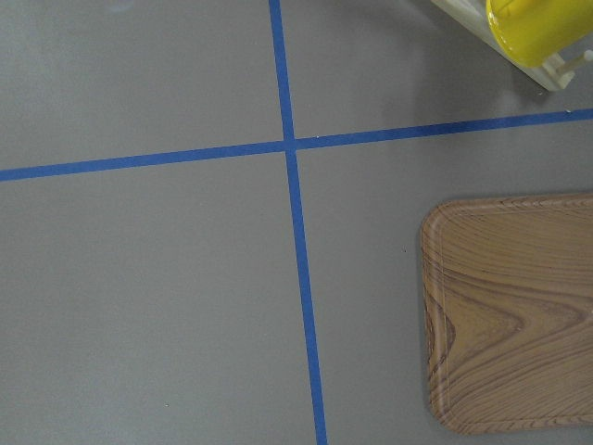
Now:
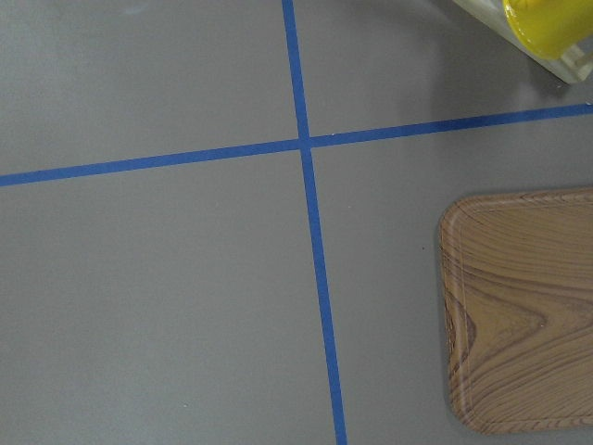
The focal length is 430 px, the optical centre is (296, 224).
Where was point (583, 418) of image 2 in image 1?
[557, 419]
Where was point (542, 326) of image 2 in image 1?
[519, 329]
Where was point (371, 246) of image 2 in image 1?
[353, 248]
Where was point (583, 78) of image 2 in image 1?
[563, 86]
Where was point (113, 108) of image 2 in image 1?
[97, 106]
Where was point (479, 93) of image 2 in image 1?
[462, 99]
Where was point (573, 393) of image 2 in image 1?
[548, 395]
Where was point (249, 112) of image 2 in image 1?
[235, 113]
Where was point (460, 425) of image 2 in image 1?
[437, 425]
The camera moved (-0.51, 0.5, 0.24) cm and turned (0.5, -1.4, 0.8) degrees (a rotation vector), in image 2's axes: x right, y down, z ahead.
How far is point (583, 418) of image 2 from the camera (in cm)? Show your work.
In image 1: (557, 419)
Lens distortion: small
With the camera's turn undone = (557, 419) rotated by (-0.5, 1.4, -0.8) degrees = (575, 423)
Parallax in x = 575 - 583 = -8 px, too small to triangulate
Depth: about 38.7 cm
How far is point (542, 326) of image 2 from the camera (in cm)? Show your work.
In image 1: (519, 329)
Lens distortion: small
With the camera's turn undone = (519, 329) rotated by (-0.5, 1.4, -0.8) degrees = (535, 331)
Parallax in x = 535 - 542 = -7 px, too small to triangulate
Depth: about 38.5 cm
